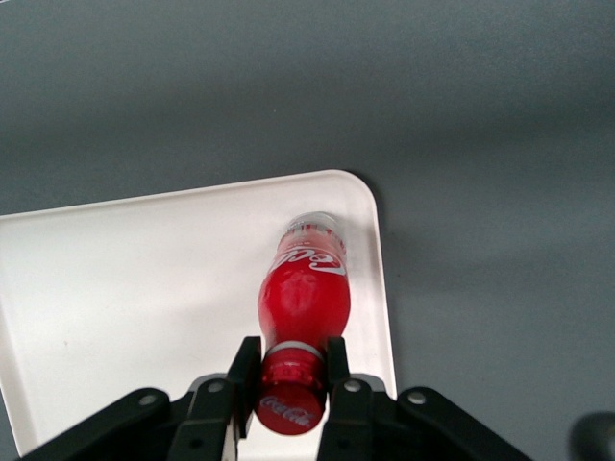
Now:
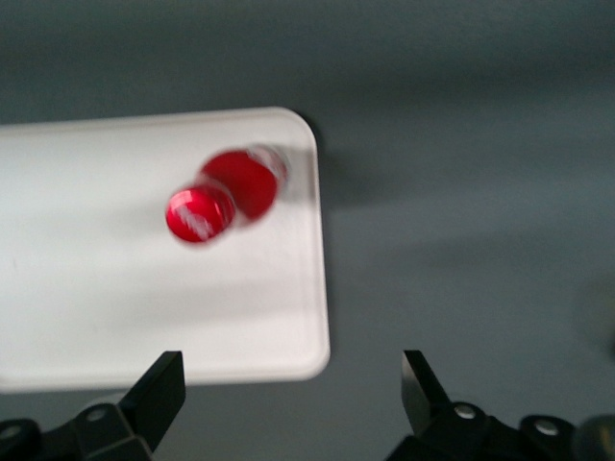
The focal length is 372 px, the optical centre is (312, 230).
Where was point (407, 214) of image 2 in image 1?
[487, 279]
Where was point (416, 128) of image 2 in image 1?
[491, 181]
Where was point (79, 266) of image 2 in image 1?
[125, 345]
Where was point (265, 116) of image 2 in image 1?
[319, 179]
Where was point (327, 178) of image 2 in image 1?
[390, 242]
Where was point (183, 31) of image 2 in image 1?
[230, 97]
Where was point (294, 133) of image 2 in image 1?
[351, 195]
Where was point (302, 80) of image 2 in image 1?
[358, 137]
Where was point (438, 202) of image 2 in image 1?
[523, 263]
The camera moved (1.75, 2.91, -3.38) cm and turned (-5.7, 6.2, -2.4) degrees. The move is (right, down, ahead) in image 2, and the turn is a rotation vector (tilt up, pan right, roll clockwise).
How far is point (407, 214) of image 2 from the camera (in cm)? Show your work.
Same point in image 1: (487, 279)
Lens distortion: small
Without the rotation = (487, 279) rotated by (5.7, -6.2, 2.4) degrees = (437, 246)
Parallax in y = 246 - 214 = 32 px
Pixels from centre = 246 - 230 = 16 px
Depth = (focal length × move down - pixels from centre × move ahead) / parallax = (372 × 2.91 - 16 × (-3.38)) / 32 = (1082.52 - (-54.08)) / 32 = 1136.6 / 32 = 35.5 cm
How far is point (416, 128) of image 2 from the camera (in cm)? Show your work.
Same point in image 1: (491, 181)
Lens distortion: small
Without the rotation = (491, 181) rotated by (5.7, -6.2, 2.4) degrees = (449, 152)
Parallax in x = 449 - 416 = 33 px
Pixels from centre = 449 - 312 = 137 px
Depth = (focal length × move right - pixels from centre × move ahead) / parallax = (372 × 1.75 - 137 × (-3.38)) / 33 = (651 - (-463.06)) / 33 = 1114.06 / 33 = 33.8 cm
